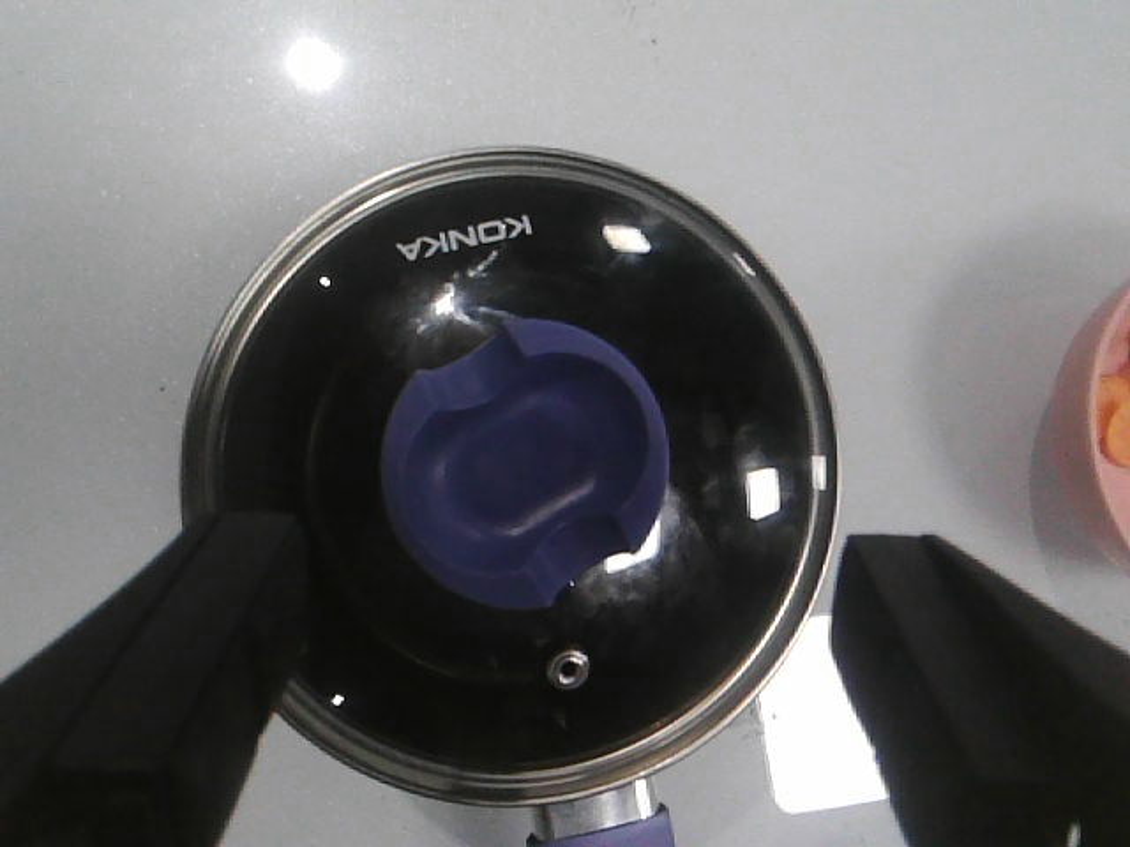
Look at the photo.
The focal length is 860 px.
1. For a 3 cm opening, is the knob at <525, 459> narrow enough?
No.
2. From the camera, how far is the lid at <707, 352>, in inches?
9.2 in.
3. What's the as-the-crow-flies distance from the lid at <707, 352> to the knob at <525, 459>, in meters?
0.071 m.
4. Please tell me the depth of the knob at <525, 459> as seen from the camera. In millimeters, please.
187 mm.
